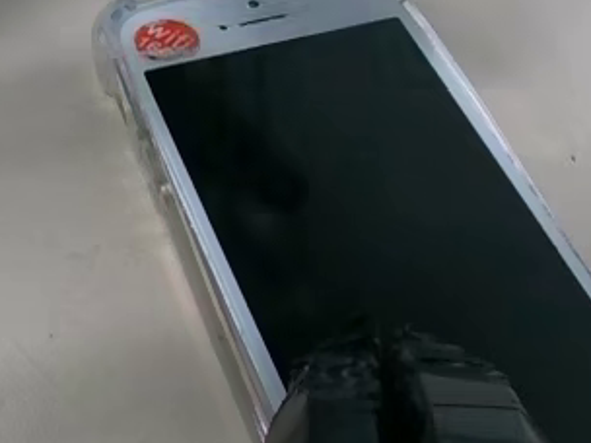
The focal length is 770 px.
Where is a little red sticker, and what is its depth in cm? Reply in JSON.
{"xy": [164, 39], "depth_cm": 13.1}
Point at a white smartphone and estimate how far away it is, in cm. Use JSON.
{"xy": [333, 82], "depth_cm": 13.1}
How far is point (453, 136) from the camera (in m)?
0.127
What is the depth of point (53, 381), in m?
0.106
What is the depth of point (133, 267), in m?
0.115
